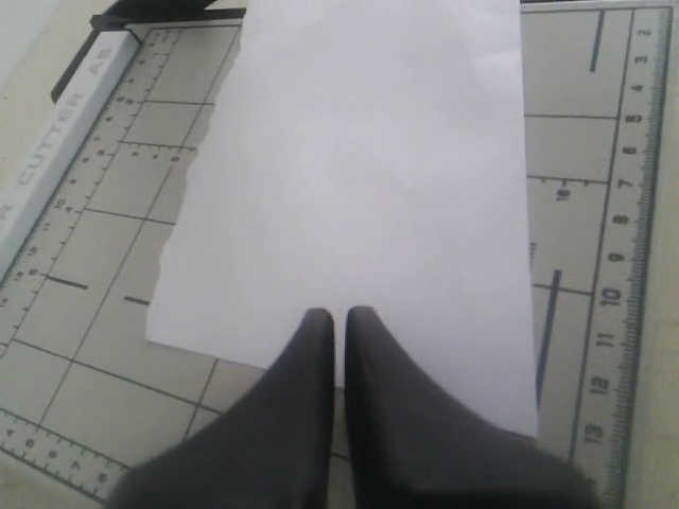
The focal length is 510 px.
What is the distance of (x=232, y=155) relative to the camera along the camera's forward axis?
0.588ft

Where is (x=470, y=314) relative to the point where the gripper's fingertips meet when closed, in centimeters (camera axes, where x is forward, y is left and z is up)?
(0.5, -3.4, 0.8)

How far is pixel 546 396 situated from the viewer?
0.113 m

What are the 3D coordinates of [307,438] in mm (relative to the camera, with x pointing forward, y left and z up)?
(65, 3, -26)

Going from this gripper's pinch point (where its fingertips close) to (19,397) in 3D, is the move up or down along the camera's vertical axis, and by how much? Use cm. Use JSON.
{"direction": "down", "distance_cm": 2.4}

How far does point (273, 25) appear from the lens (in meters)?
0.204

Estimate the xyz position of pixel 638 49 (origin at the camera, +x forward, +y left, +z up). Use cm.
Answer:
(14.5, -8.6, 5.1)

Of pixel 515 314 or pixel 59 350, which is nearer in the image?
pixel 515 314

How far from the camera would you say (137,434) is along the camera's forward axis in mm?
142

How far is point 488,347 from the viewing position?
0.122m

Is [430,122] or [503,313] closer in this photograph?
[503,313]

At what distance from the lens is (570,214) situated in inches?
5.11

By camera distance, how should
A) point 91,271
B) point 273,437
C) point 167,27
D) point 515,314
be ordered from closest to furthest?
point 273,437 < point 515,314 < point 91,271 < point 167,27

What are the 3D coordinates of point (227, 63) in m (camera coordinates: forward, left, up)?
(0.204, 0.042, 0.067)

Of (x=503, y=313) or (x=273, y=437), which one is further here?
(x=503, y=313)

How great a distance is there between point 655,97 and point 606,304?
6.0 centimetres

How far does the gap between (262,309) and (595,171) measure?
0.318 feet

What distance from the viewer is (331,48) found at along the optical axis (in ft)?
0.614

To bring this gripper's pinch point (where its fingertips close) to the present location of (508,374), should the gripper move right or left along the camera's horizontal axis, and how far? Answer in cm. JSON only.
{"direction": "right", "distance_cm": 4.0}

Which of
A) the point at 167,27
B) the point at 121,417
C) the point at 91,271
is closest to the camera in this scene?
the point at 121,417

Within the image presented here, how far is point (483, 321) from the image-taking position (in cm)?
12.5

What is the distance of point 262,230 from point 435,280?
57 millimetres

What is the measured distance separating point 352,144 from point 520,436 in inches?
3.75

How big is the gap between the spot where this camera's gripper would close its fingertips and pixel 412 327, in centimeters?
2.3

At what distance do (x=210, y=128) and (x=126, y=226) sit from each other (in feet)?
0.151

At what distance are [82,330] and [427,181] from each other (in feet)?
0.389

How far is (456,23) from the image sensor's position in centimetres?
17.1
